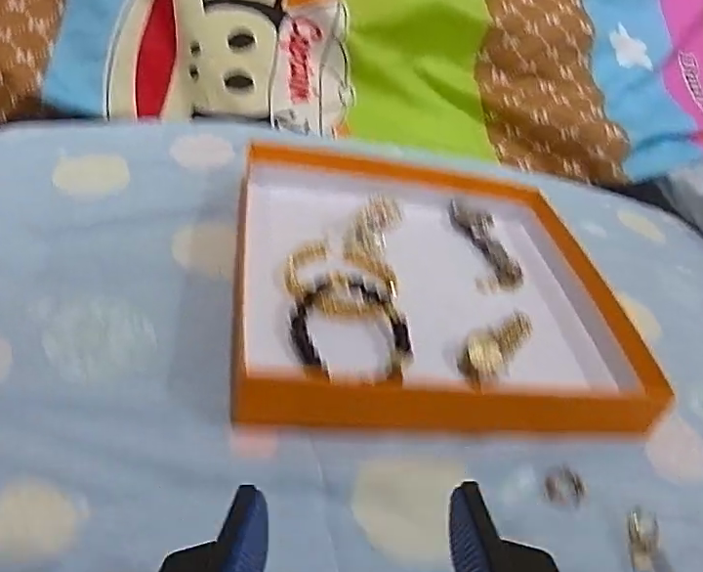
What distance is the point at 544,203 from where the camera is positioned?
40.9 cm

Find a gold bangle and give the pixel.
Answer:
(302,269)

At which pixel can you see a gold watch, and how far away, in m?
(492, 348), 0.290 m

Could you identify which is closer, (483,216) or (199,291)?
(199,291)

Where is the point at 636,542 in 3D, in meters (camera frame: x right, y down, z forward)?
(0.123, 0.108, 0.222)

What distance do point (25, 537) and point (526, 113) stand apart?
534 millimetres

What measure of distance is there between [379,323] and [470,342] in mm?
47

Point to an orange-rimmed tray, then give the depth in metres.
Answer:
(434, 407), 0.238 metres

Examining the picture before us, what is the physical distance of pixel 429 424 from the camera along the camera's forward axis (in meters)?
0.245

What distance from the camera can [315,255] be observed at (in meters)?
0.338

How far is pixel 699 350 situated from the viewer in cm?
35.7

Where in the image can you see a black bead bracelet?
(345, 332)

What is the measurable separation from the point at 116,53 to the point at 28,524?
39.8cm

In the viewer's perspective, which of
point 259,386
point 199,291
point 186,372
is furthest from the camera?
point 199,291

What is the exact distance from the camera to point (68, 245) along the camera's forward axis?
0.301 meters

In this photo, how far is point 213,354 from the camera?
0.861 ft

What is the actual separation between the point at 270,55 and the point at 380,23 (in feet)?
0.349

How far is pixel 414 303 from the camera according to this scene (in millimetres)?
326

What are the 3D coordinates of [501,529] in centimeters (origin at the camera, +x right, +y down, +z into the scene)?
(5.9, 9.5, 21.8)

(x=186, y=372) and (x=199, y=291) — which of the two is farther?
(x=199, y=291)

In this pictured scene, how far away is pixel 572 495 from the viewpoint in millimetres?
238
